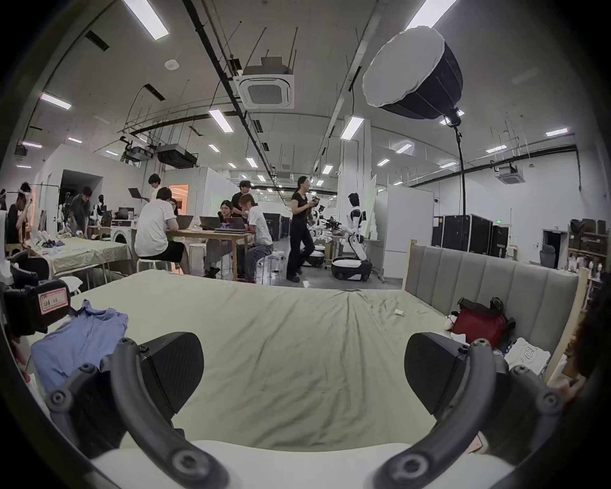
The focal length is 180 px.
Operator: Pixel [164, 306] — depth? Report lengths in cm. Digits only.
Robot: 63.6
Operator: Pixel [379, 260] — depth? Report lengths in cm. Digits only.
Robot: 327.3
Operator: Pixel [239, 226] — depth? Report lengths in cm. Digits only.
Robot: 202.6
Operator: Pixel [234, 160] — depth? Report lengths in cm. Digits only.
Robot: 718.0
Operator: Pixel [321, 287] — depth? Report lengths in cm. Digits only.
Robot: 266.6
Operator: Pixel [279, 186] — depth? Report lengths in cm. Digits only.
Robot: 812.7
